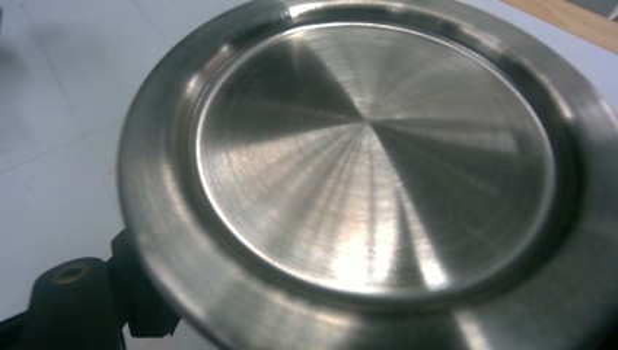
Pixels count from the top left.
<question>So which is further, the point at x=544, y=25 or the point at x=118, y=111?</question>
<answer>the point at x=544, y=25</answer>
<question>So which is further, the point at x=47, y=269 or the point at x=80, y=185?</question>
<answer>the point at x=80, y=185</answer>
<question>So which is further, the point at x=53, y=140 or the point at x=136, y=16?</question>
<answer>the point at x=136, y=16</answer>
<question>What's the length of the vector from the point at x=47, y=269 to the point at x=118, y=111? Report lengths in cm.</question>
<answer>approximately 11.9 cm</answer>
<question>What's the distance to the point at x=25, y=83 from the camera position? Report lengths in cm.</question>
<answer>approximately 25.5 cm</answer>
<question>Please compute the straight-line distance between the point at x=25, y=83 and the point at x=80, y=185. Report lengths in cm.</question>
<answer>approximately 12.8 cm</answer>
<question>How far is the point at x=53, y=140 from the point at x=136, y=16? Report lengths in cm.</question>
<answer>approximately 15.7 cm</answer>
